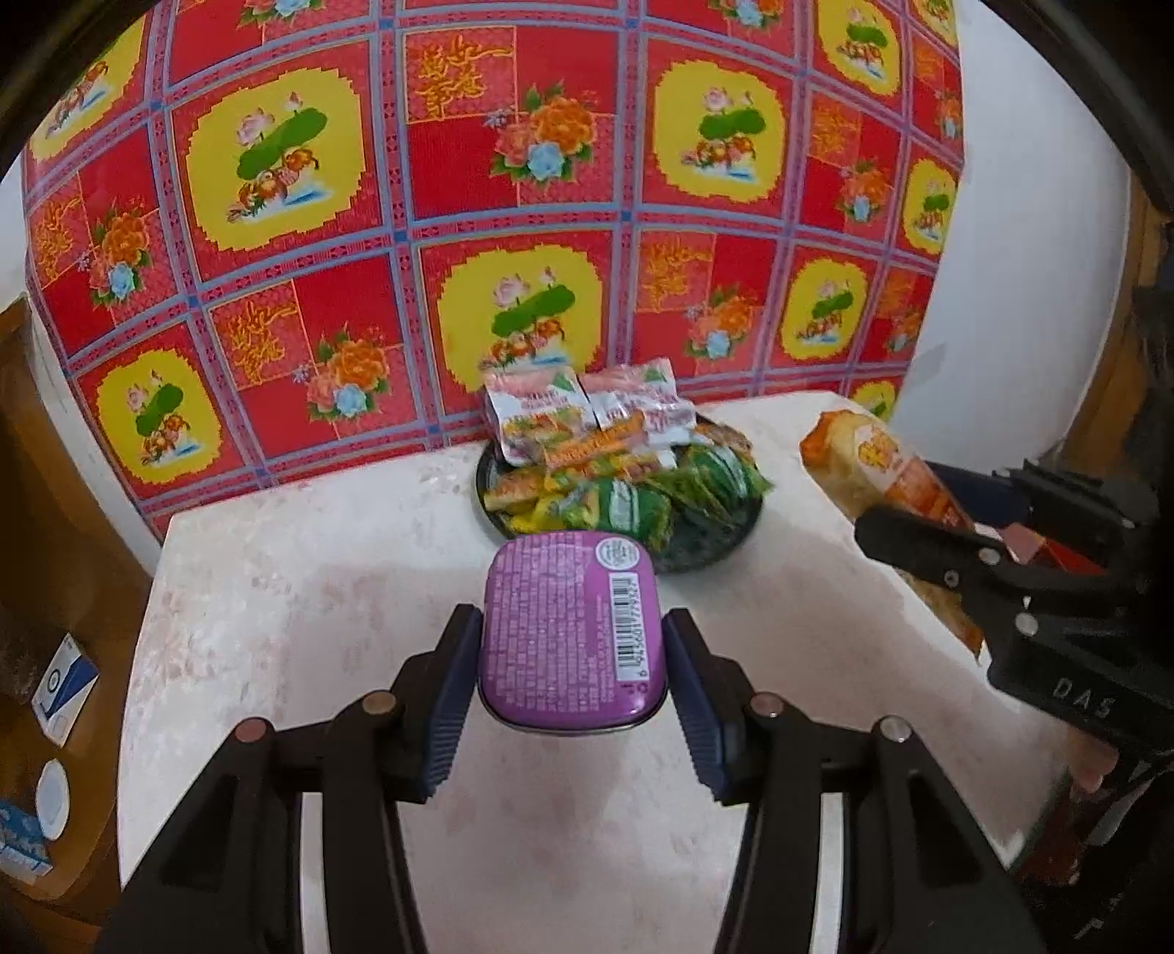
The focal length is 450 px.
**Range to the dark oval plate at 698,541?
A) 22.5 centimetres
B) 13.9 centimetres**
A

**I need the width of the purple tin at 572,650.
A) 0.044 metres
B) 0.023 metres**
A

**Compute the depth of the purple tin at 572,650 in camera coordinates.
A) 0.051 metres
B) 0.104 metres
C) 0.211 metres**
B

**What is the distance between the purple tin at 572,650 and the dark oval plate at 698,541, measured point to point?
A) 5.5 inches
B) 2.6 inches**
A

